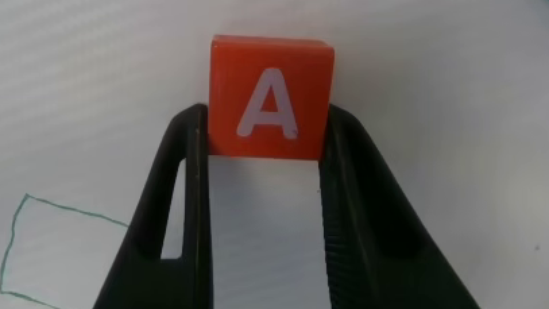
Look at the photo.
Q1. Please report the distance between the lens and the block at 270,96.
A1. 10.3 centimetres

Q2. What's the range from the camera to point 429,78?
A2. 11.7 centimetres

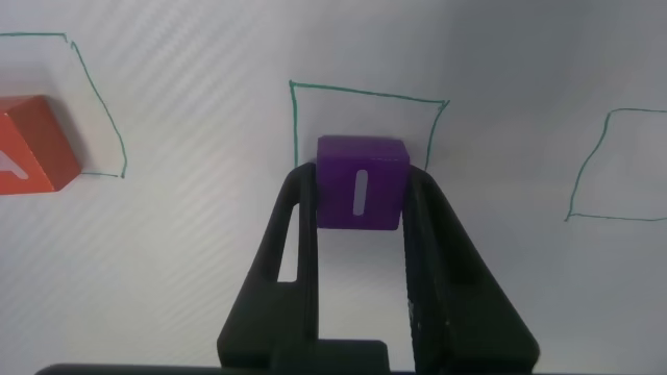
Q3. Please report the distance between the lens and point 100,58.
A3. 10.5 centimetres

Q4. What's the range from the camera to the empty drawn square at 616,166?
A4. 13.0 centimetres

